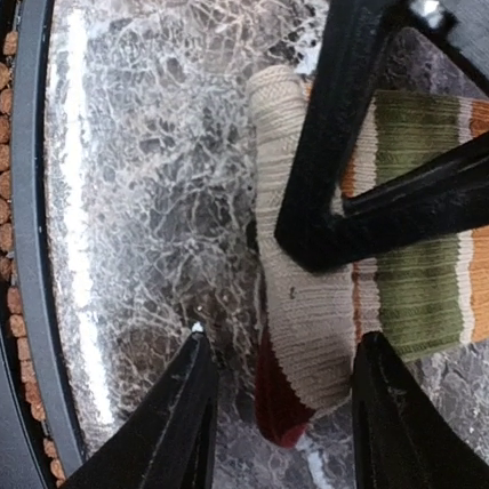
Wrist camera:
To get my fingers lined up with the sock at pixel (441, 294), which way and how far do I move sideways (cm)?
Right 4.9 centimeters
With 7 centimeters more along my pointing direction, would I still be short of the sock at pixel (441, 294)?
No
